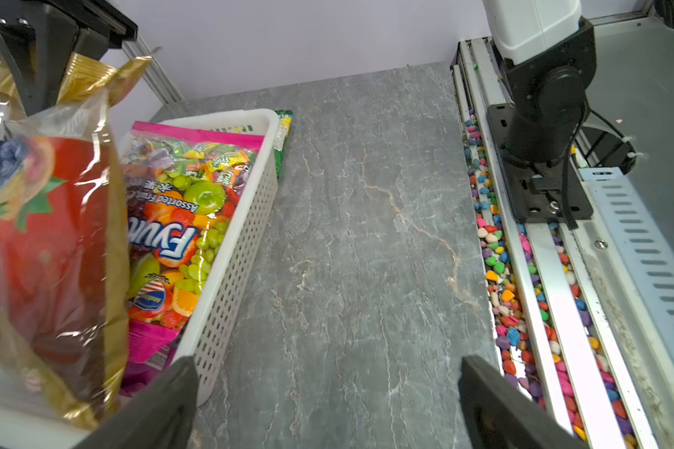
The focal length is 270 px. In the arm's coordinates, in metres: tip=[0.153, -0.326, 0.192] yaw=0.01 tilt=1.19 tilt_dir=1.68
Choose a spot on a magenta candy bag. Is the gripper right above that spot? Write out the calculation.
Magenta candy bag: at (184, 212)
Spot straight below the gripper: (380, 425)
Gap right in the image ≈ -0.175 m
Gap up in the image ≈ 0.172 m
Image right, in the arm's axes = (cos(yaw), sin(yaw)) = (cos(0.01), sin(0.01)) = (1.000, 0.010)
Image up, in the arm's axes = (-sin(yaw), cos(yaw)) = (-0.010, 1.000)
Move = gap right · image right + gap up · image up = -0.175 · (1.000, 0.010) + 0.172 · (-0.010, 1.000) = (-0.177, 0.170) m
New position = tip + move = (0.153, -0.326) + (-0.177, 0.170) = (-0.024, -0.156) m
Distance to move = √((-0.177)² + 0.170²) = 0.245 m
Lined up (within 0.02 m)? 0.245 ≥ 0.02, so no
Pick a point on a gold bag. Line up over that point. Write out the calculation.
Gold bag: at (44, 249)
Spot straight below the gripper: (380, 425)
Gap right in the image ≈ -0.178 m
Gap up in the image ≈ 0.073 m
Image right, in the arm's axes = (cos(yaw), sin(yaw)) = (cos(0.01), sin(0.01)) = (1.000, 0.010)
Image up, in the arm's axes = (-sin(yaw), cos(yaw)) = (-0.010, 1.000)
Move = gap right · image right + gap up · image up = -0.178 · (1.000, 0.010) + 0.073 · (-0.010, 1.000) = (-0.179, 0.071) m
New position = tip + move = (0.153, -0.326) + (-0.179, 0.071) = (-0.026, -0.255) m
Distance to move = √((-0.179)² + 0.071²) = 0.193 m
Already lined up (within 0.02 m)? 0.193 ≥ 0.02, so no
